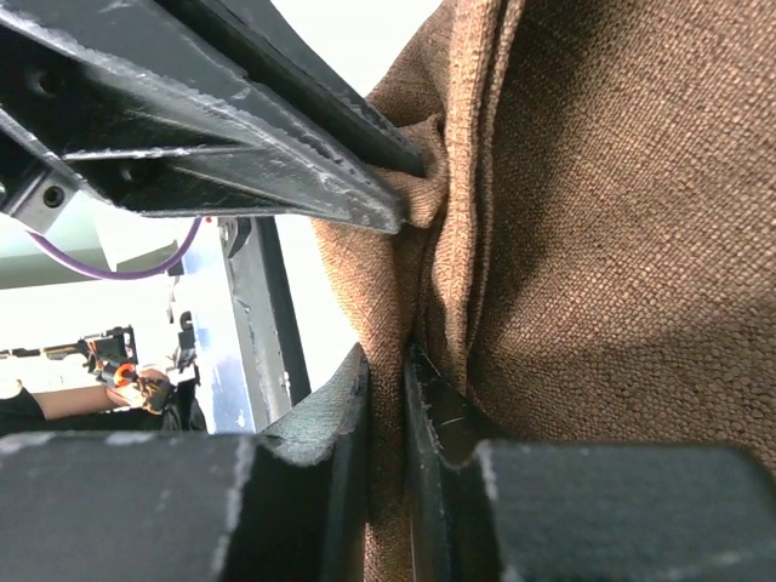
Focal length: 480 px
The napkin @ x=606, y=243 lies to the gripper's right.
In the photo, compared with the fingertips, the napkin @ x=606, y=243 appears higher.
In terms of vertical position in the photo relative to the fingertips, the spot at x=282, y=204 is further up.
